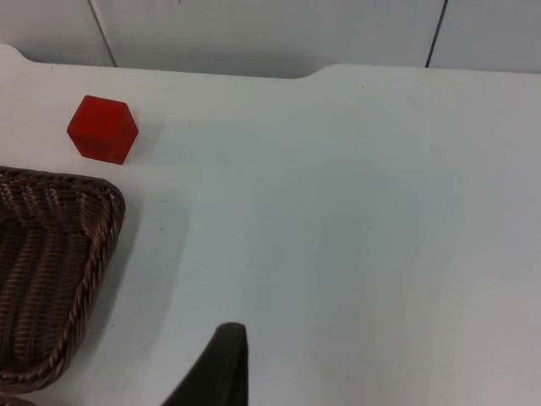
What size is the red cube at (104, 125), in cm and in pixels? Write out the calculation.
Actual span: about 7.1 cm
Edges: (89, 157), (117, 100)
Span in pixels = sqrt((117 - 89)^2 + (157 - 100)^2) = 64 px
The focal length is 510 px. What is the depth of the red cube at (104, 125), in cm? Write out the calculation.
Depth = focal length * actual span / span in pixels = 510 * 7.1 / 64 = 56.6 cm
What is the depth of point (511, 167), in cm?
54.5
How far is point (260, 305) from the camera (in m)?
0.48
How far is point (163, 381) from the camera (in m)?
0.45
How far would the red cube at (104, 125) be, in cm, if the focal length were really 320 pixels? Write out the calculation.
Depth = focal length * actual span / span in pixels = 320 * 7.1 / 64 = 35.5 cm
